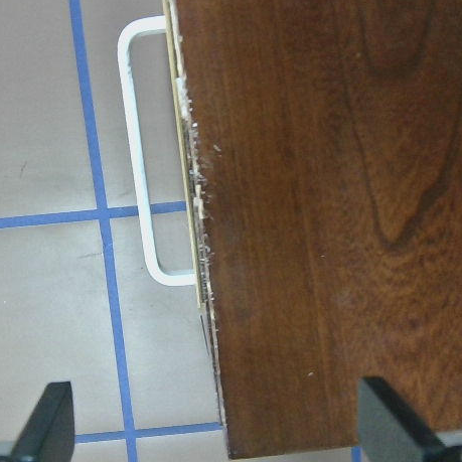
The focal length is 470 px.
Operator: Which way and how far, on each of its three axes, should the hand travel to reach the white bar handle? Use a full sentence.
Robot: To land the fingertips on the white bar handle, translate the gripper 3.1cm left, 16.3cm up and 14.7cm forward.
